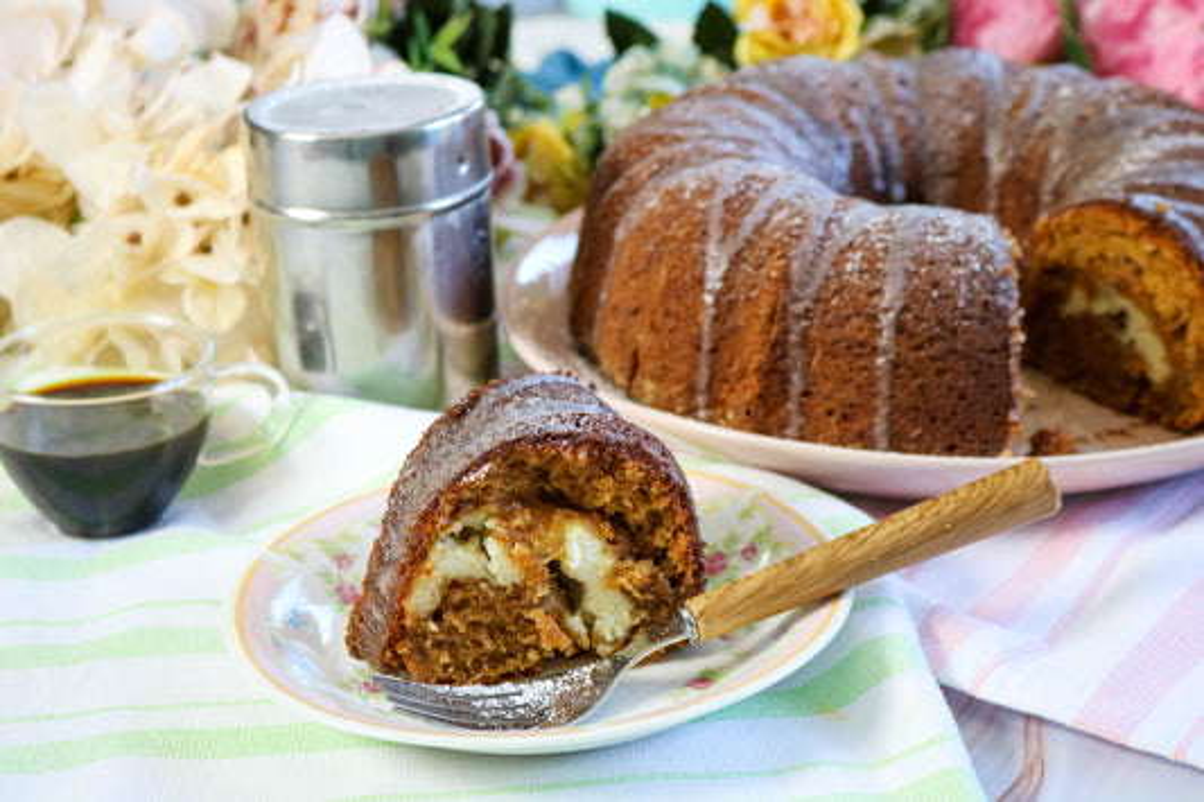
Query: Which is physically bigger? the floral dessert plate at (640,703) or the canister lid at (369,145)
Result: The floral dessert plate
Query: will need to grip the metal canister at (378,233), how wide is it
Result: ~7.3 cm
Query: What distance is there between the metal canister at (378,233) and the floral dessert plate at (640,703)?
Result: ~20.5 cm
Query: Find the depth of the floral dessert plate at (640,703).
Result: ~49.5 cm
